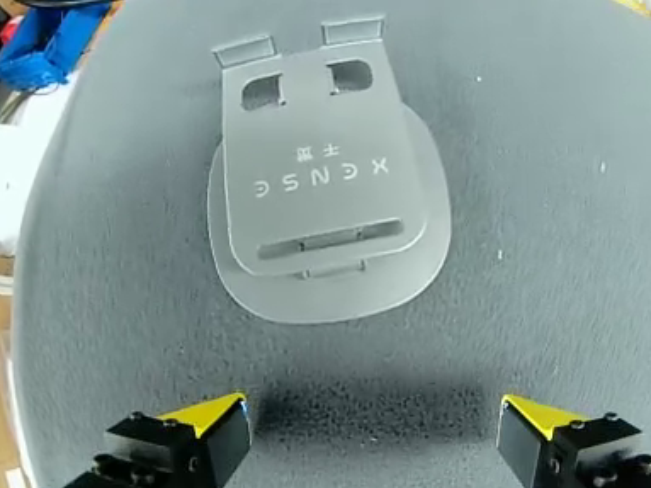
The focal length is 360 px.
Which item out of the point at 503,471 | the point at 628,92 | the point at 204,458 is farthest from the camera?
the point at 628,92

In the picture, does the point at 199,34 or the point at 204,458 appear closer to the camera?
the point at 204,458

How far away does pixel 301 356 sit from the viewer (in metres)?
0.111

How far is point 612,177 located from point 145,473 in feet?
0.596

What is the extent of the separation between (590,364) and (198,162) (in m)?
0.164

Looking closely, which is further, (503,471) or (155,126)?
(155,126)

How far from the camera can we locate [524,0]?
0.427 feet

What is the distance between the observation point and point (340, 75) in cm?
12.0

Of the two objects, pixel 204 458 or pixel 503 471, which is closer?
pixel 204 458

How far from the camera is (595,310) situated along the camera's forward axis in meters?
0.102

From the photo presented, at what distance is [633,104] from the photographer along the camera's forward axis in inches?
4.54

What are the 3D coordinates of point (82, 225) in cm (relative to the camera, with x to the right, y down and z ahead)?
(-10.4, -1.0, 12.8)

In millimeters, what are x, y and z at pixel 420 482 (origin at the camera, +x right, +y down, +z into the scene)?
(30, 80, 98)

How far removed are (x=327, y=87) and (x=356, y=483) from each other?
0.132 metres

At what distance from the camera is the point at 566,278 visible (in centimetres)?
10.6

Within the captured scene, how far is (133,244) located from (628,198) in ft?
0.649

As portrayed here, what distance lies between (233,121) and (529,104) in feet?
0.366

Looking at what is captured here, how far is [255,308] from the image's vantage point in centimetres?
11.4

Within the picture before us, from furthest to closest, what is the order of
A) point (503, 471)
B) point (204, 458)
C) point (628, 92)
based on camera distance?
1. point (628, 92)
2. point (503, 471)
3. point (204, 458)

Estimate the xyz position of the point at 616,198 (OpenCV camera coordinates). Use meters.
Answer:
(0.115, -0.022, 0.109)

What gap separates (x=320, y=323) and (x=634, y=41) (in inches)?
8.91

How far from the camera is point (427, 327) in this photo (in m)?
0.108

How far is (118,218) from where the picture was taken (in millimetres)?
126
